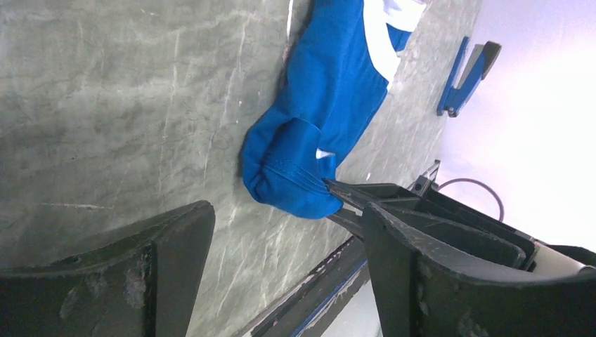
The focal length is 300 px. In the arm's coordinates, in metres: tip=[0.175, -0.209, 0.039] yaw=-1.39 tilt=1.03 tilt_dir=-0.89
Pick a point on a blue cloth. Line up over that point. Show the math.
Blue cloth: at (317, 117)
Going straight down, the gripper lands at: (266, 198)
Offset right in the picture ~ 0.042 m
Offset up in the picture ~ 0.033 m
Picture right, in the arm's axes = (cos(yaw), sin(yaw)) = (cos(-1.39), sin(-1.39)) = (0.180, -0.984)
Picture up, in the arm's axes = (-sin(yaw), cos(yaw)) = (0.984, 0.180)
Move = offset right * picture right + offset up * picture up = 0.042 * (0.180, -0.984) + 0.033 * (0.984, 0.180) = (0.040, -0.035) m
Goal = tip + move = (0.175, -0.209) + (0.040, -0.035) = (0.215, -0.244) m
Length of the move = sqrt(0.040**2 + (-0.035)**2) = 0.053 m
Lined up already (within 0.02 m)? 0.053 >= 0.02, so no
